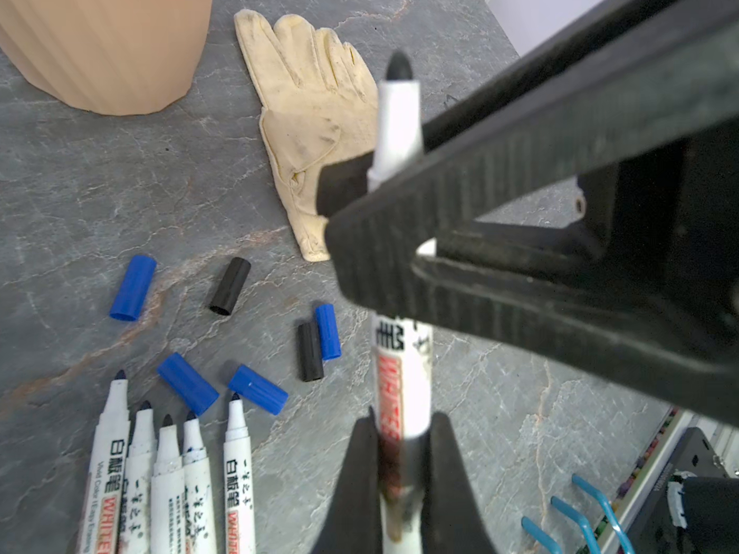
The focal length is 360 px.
Query: To bring the blue cap at (x=198, y=394) within the gripper's grasp, should the gripper travel toward the camera image's right side?
Result: no
Query: Were both items moved onto the same ray from the camera without changing their distances, which would be the occluded one, the blue cap at (x=198, y=394) or the cream glove at (x=314, y=84)?
Result: the cream glove
Query: When the wrist drifts left in the image from above the white pen at (x=99, y=512), is it going away from or toward the cream glove at (x=314, y=84)?
Result: away from
Query: If the white pen at (x=99, y=512) were stacked directly on top of the black cap at (x=223, y=303), which way would the white pen at (x=99, y=512) have to shift sideways in the image: right or left?
Result: right
Query: If you're looking at the cream glove at (x=314, y=84) in the image and want to look at the blue cap at (x=198, y=394) next, which way do you shift your gaze, right or left?
Result: left
